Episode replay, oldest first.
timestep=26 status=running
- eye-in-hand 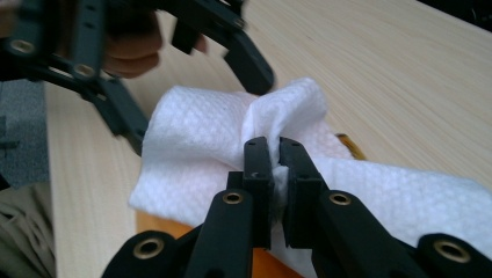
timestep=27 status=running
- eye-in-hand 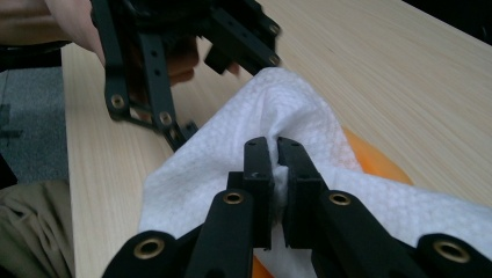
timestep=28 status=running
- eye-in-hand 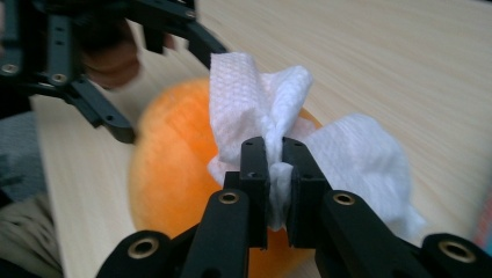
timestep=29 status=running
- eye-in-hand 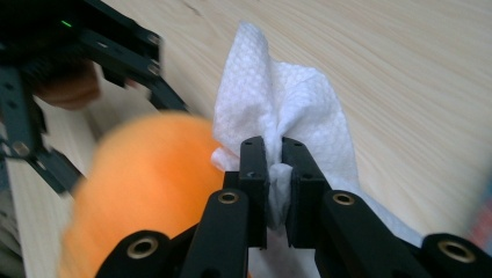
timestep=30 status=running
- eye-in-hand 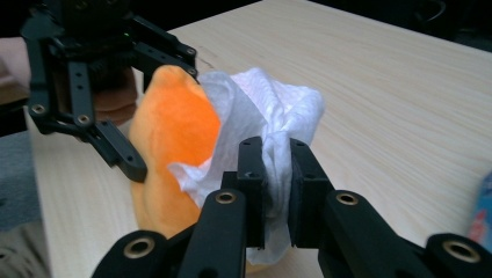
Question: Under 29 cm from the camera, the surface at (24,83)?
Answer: Yes

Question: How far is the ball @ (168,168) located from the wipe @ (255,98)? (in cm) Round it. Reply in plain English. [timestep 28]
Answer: As the crow flies, the ball @ (168,168) to the wipe @ (255,98) is 5 cm.

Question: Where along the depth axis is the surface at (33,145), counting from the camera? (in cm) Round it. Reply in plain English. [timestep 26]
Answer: The surface at (33,145) is at a depth of 108 cm.

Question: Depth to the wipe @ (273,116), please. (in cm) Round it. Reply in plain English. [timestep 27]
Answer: By my estimate, the wipe @ (273,116) is 11 cm from the camera.

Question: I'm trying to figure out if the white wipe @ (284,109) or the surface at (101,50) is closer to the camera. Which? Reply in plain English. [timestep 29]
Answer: Between the white wipe @ (284,109) and the surface at (101,50), the one more in the foreground is the white wipe @ (284,109).

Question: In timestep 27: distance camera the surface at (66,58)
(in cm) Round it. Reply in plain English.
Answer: The camera is separated from the surface at (66,58) by 32 cm.

